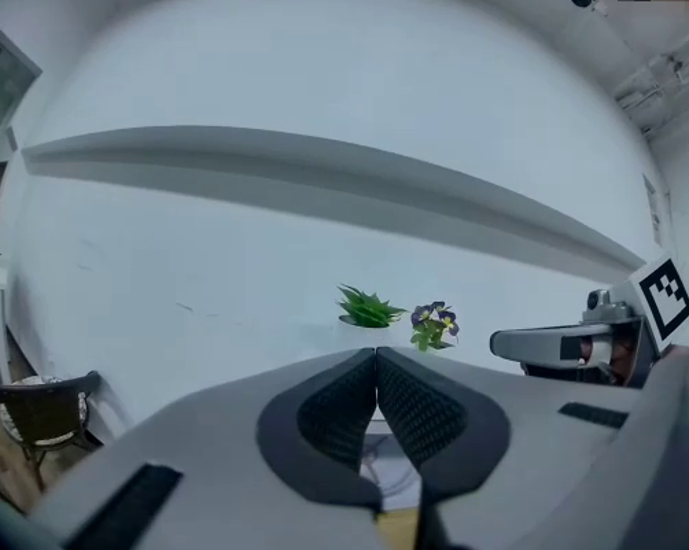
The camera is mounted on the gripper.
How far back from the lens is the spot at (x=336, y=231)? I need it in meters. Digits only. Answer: 0.571
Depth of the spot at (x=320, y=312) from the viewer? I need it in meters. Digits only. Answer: 0.568
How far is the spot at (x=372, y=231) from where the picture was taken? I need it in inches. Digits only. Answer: 22.5
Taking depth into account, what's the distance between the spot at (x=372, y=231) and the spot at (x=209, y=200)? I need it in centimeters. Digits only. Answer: 51.1
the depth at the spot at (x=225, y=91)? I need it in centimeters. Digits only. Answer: 41.9
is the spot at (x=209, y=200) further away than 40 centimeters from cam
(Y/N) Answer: Y
